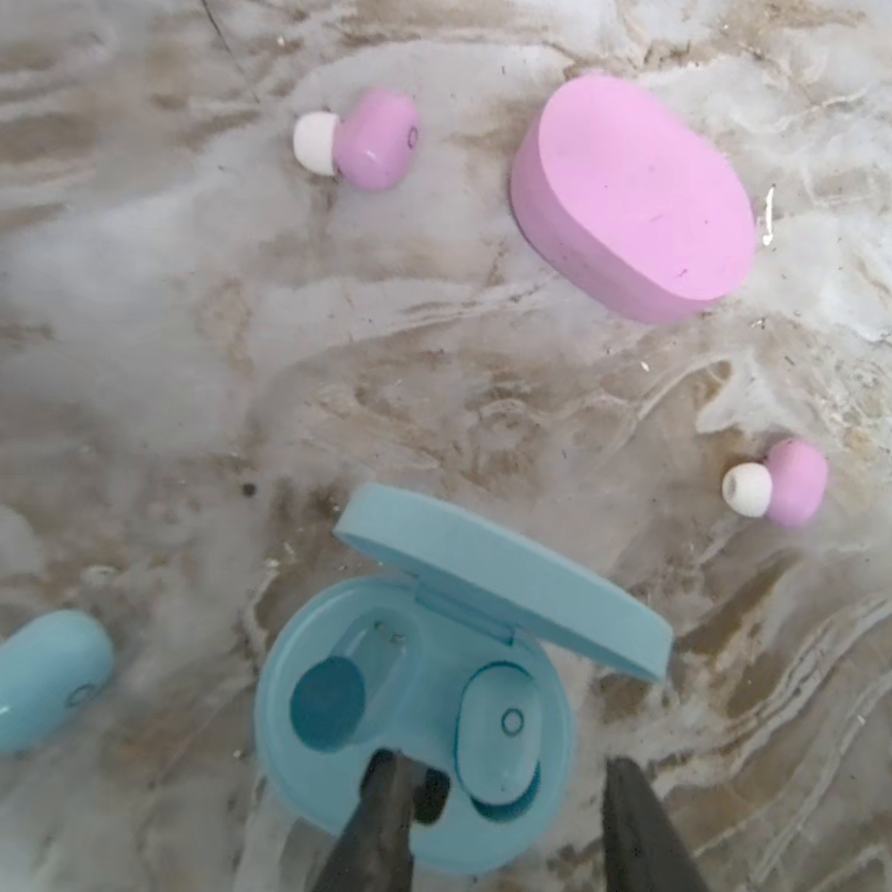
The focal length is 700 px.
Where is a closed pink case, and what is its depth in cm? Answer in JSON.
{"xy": [639, 202], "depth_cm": 15.3}
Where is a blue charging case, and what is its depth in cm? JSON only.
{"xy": [500, 580], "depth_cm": 9.7}
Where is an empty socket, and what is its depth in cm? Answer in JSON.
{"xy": [327, 704], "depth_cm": 12.0}
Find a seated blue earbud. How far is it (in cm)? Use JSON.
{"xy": [500, 729], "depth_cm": 12.5}
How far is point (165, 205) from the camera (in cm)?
14.2
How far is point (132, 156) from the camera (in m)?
0.142
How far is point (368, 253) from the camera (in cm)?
15.6
